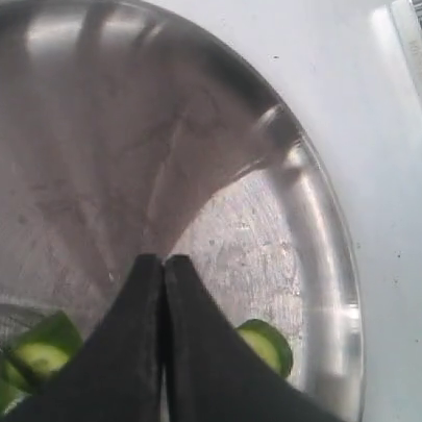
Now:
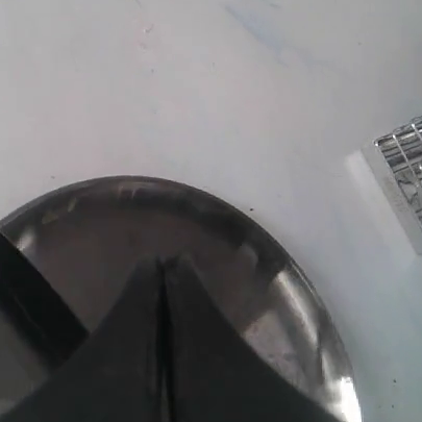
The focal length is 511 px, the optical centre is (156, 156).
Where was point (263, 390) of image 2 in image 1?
on the gripper
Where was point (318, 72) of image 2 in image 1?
out of view
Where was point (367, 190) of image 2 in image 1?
[390, 52]
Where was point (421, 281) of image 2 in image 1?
out of view
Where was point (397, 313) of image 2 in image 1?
[407, 187]
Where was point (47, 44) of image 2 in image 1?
out of view
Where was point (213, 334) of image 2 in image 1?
on the gripper
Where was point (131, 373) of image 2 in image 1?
on the gripper
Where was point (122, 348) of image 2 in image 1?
on the gripper
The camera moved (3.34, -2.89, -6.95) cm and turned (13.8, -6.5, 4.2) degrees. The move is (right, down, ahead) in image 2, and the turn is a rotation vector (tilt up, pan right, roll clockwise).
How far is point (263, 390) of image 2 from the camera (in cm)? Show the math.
Same point in image 1: it moves with the camera, so can't triangulate
Depth ≈ 6.7 cm
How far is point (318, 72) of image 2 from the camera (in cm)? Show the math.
Same point in image 1: out of view, so can't triangulate
Depth ≈ 48.0 cm
